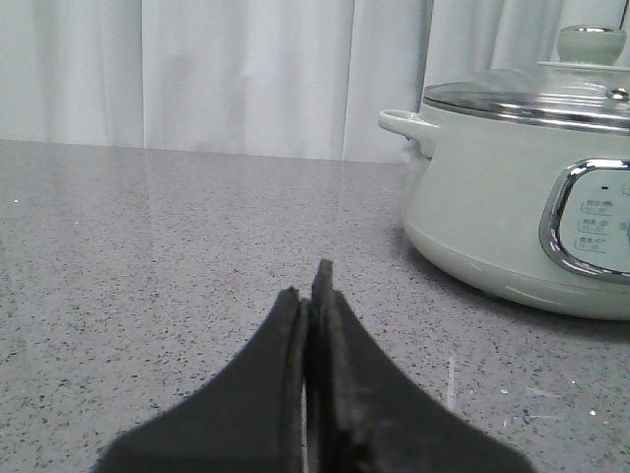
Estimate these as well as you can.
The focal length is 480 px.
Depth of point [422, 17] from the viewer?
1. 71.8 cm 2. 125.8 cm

1

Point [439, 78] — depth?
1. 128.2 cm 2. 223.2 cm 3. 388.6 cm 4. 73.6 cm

4

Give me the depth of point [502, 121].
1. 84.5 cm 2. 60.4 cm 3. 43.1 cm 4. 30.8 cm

4

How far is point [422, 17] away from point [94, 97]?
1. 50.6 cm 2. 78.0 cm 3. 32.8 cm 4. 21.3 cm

1

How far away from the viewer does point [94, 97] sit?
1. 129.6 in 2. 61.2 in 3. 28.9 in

3

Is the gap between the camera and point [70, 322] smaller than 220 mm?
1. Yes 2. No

2

